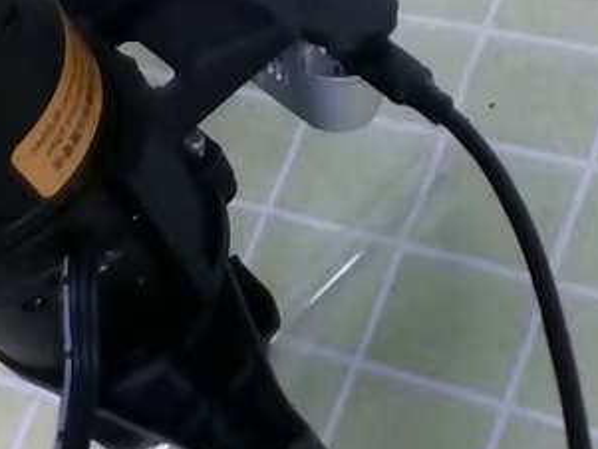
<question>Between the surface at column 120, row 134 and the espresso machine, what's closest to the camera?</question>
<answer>not in the image</answer>
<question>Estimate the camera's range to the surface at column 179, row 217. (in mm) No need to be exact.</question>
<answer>243</answer>
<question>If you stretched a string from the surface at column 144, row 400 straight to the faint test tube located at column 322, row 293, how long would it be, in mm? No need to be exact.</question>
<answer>127</answer>
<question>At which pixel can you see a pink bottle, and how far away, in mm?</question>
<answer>not found</answer>
